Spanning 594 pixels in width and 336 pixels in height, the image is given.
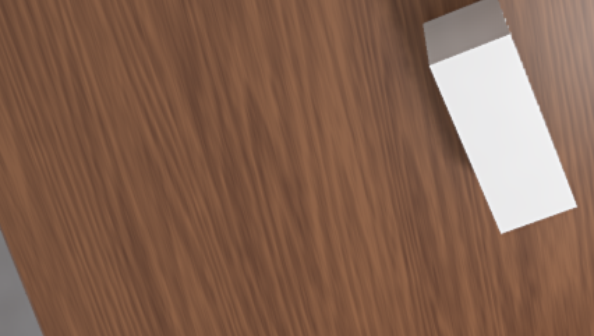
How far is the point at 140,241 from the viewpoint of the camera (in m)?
0.439

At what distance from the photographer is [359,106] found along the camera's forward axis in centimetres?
40.7

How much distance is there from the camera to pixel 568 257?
43.2 cm

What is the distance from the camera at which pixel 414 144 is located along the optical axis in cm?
41.3

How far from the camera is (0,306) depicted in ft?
4.136

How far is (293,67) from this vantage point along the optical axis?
40.2 cm

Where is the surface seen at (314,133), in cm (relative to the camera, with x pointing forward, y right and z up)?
(41.3, 0.7, 1.3)

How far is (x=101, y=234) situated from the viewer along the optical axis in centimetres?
43.8

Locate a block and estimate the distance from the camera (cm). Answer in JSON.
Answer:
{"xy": [497, 115], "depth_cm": 36.2}

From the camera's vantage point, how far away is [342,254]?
43.7 centimetres

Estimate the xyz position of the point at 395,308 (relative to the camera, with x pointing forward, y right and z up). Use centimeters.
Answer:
(44.7, 4.0, -5.7)
